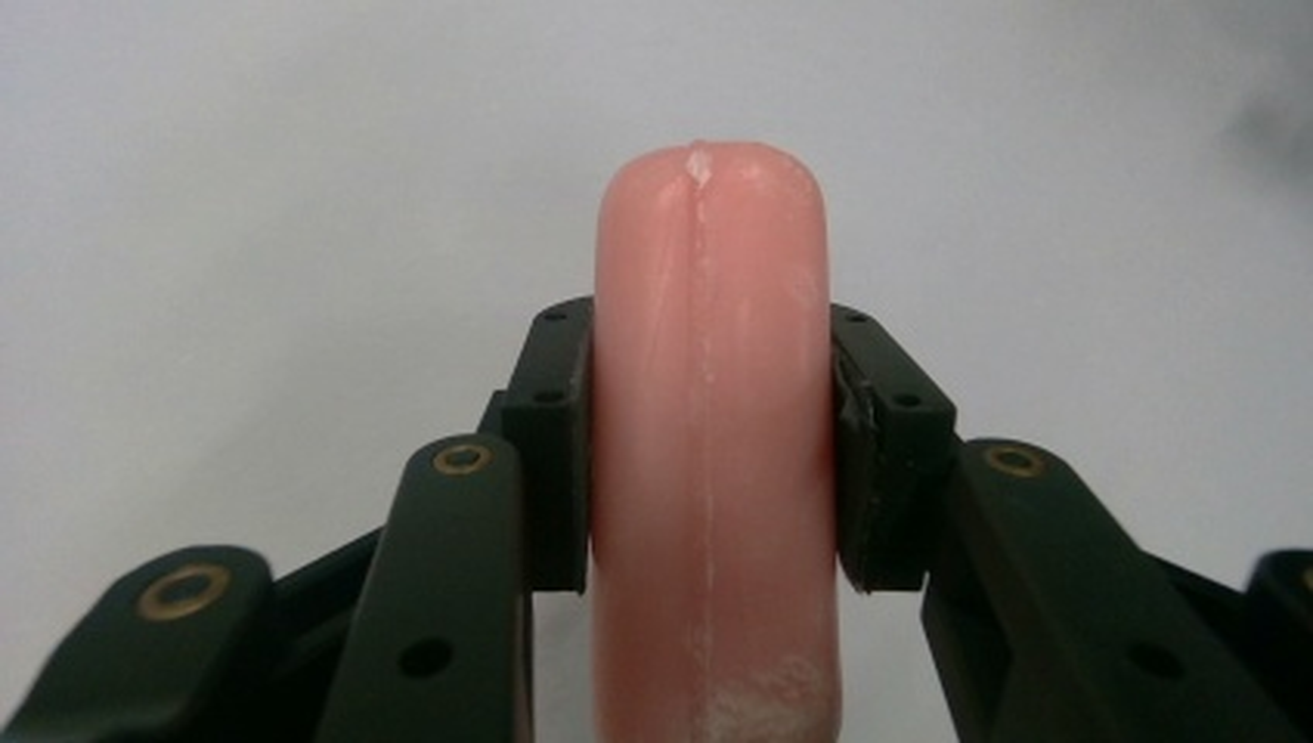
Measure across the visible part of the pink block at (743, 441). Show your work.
Real size ≈ 2.9 cm
Edge pixels: (595, 445), (830, 439)
Size in pixels = √((830 − 595)² + (445 − 439)²) = 235 px
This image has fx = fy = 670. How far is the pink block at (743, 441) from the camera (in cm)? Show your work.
Distance = focal length × real size ÷ size in pixels = 670 × 2.9 ÷ 235 = 8.3 cm
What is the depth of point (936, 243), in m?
0.194
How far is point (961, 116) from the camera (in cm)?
20.6
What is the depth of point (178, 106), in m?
0.172
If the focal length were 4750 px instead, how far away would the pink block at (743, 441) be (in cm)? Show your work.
Distance = focal length × real size ÷ size in pixels = 4750 × 2.9 ÷ 235 = 58.6 cm
